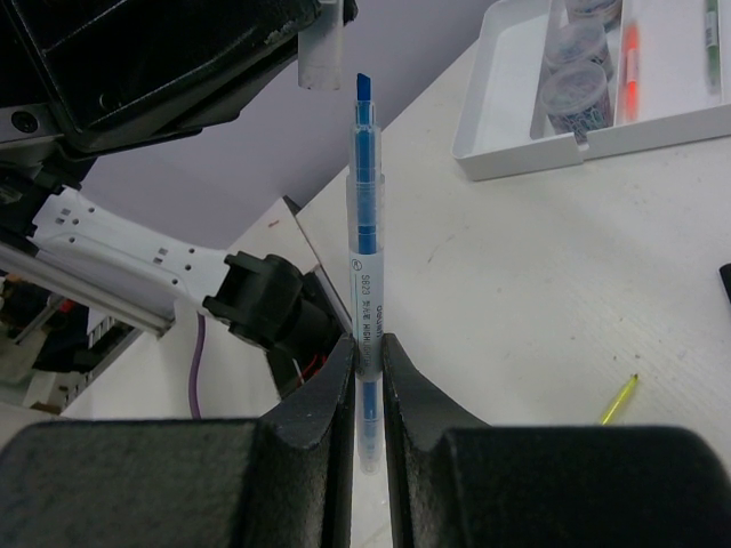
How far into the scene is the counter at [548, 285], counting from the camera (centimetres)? 41.1
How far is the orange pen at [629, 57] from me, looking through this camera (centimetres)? 46.4
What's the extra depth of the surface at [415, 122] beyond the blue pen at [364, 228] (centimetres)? 52.1
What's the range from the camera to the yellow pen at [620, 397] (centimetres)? 33.2
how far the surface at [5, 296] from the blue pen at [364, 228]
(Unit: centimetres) 150.6
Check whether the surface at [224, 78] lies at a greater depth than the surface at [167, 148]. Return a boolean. false
